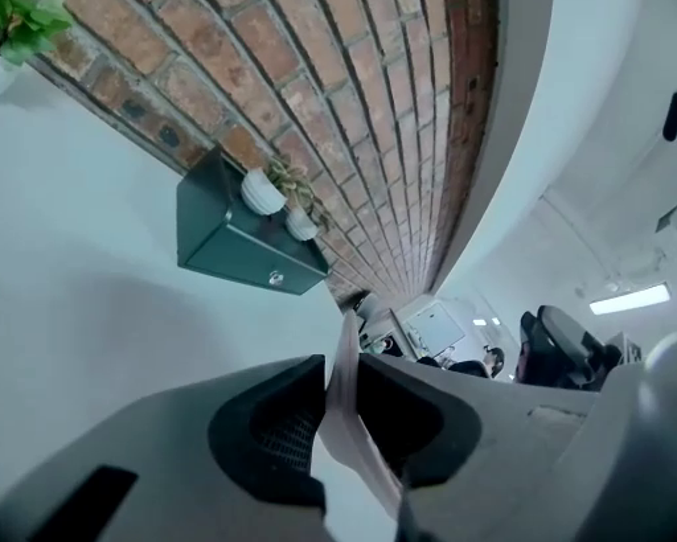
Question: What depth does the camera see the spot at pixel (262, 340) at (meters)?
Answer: That's 0.23 meters.

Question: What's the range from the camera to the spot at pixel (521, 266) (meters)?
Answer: Its depth is about 2.62 meters.

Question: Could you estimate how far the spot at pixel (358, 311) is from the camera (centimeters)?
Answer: Depth: 115 centimeters.

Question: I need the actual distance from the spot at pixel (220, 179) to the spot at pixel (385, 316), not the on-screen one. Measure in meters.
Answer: Approximately 2.55 meters.

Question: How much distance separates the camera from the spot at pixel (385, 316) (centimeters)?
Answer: That's 253 centimeters.

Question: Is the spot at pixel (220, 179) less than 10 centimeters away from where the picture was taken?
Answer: No

